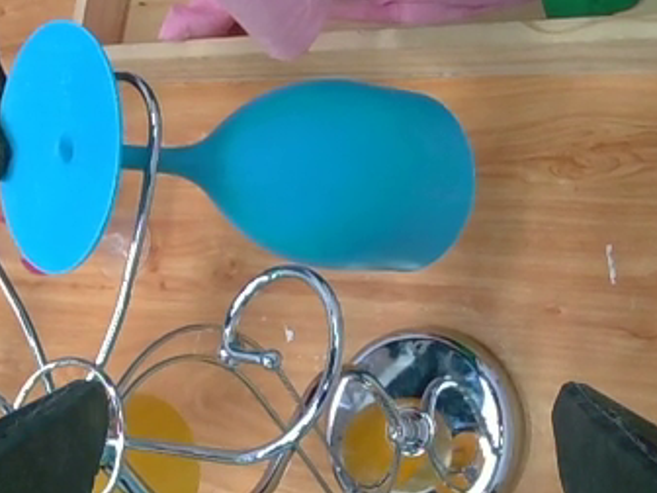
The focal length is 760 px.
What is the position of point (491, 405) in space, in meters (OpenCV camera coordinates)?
(0.108, 0.106, 0.495)

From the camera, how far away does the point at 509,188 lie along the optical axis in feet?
1.770

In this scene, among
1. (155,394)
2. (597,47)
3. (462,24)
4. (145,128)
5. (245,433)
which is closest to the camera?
(597,47)

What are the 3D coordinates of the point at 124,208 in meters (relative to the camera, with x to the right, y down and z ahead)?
(-0.192, -0.035, 0.731)

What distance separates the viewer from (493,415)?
19.44 inches

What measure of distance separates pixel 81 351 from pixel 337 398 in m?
0.296

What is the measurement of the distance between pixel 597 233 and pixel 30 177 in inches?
14.68

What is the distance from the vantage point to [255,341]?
2.049 ft

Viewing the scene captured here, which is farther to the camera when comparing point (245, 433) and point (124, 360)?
point (124, 360)

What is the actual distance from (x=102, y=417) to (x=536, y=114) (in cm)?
45.2

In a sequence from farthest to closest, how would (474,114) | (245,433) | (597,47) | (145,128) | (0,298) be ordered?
(0,298) → (145,128) → (245,433) → (474,114) → (597,47)

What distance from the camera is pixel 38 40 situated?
0.788 feet

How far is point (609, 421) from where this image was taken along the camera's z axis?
0.118m

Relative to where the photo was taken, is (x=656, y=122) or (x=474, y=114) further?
(x=474, y=114)

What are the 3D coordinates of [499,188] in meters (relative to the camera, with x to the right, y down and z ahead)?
(0.122, -0.041, 0.543)

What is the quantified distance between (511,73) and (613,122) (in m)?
0.083

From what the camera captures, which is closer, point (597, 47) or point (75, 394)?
point (75, 394)

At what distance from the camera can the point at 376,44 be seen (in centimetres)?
56.2

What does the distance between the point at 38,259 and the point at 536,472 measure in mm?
367

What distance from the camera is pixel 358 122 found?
0.301m

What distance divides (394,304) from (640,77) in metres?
0.231

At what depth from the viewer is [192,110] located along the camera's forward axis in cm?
71.1

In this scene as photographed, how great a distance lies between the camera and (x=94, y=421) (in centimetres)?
14.6
